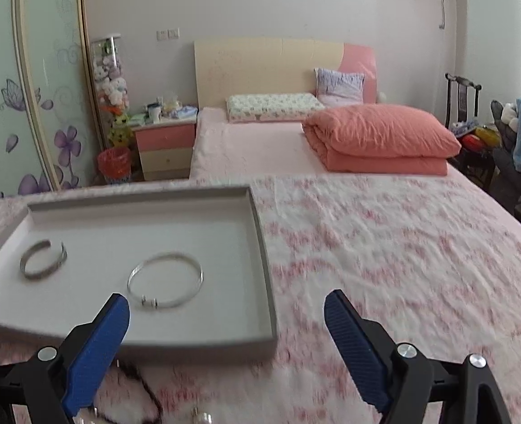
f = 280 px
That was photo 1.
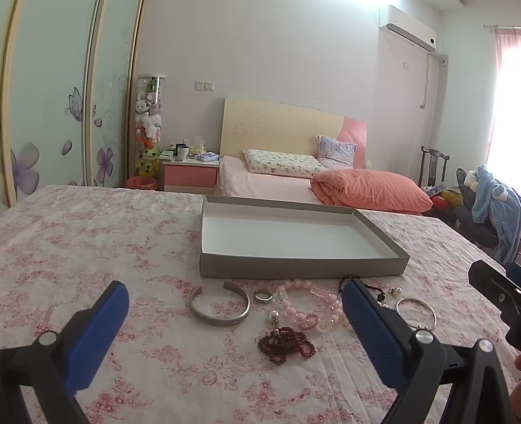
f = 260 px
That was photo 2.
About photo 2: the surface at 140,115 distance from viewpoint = 191 centimetres
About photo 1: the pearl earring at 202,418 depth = 13 centimetres
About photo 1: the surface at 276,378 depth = 17 centimetres
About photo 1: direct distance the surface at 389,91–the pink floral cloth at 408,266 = 250 centimetres
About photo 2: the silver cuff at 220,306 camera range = 27 centimetres
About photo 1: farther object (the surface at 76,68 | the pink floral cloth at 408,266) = the surface at 76,68
